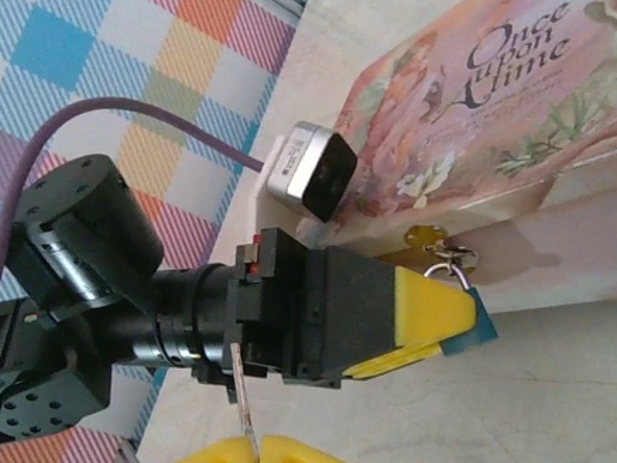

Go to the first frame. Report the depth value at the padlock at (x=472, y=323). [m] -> The padlock at (x=472, y=323) lies at roughly 0.248 metres from the camera.
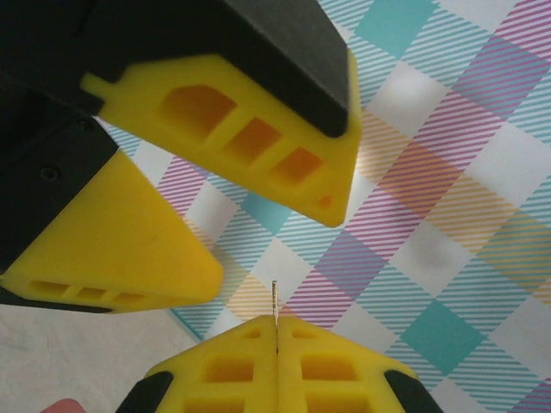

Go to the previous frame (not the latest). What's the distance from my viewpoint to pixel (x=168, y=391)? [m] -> From where the picture was taken, pixel (x=168, y=391) is about 0.709 metres away.
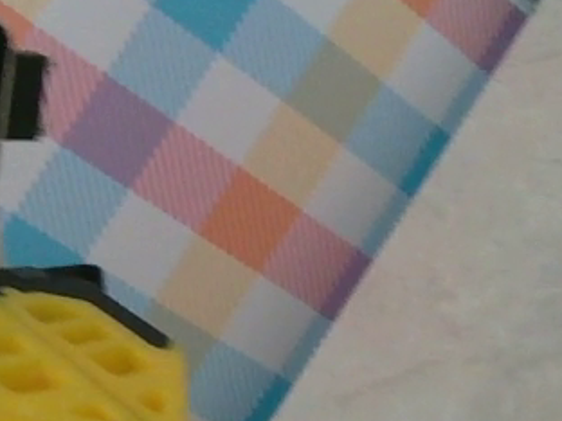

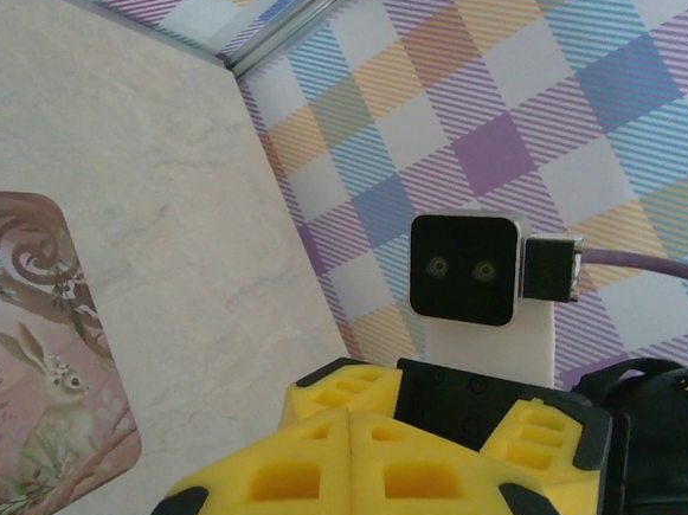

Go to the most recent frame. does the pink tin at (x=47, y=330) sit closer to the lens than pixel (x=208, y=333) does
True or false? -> True
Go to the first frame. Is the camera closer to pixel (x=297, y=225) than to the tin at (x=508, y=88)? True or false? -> False
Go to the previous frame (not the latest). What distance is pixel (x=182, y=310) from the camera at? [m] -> From the look of it, pixel (x=182, y=310) is 0.778 metres from the camera.
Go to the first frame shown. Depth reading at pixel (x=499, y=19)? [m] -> From the look of it, pixel (x=499, y=19) is 0.286 metres from the camera.
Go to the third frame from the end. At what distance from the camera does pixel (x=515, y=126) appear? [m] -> The estimated depth of pixel (x=515, y=126) from the camera is 0.473 metres.
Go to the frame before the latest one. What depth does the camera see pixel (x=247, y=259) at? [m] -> The estimated depth of pixel (x=247, y=259) from the camera is 0.797 metres.
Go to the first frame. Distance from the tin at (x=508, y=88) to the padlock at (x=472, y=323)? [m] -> In the real scene, the padlock at (x=472, y=323) and the tin at (x=508, y=88) are separated by 0.103 metres, point to point.
